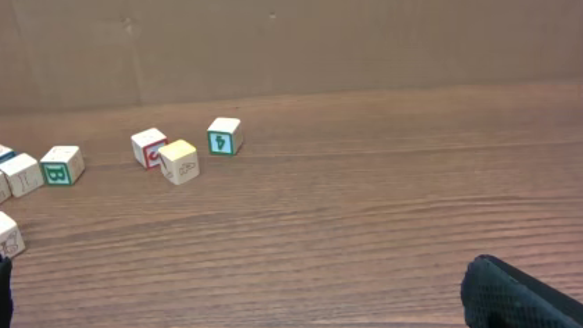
in the frame, does the green-F cube located at <222, 134> sit left or right of the pale cube located at <22, 170>? right
Does the butterfly block located at <149, 139> have to shift right or left so it's in the horizontal middle of the photo? right
Do you think the butterfly block located at <149, 139> is too wide for the gripper fingers if they open to 20 millimetres? yes
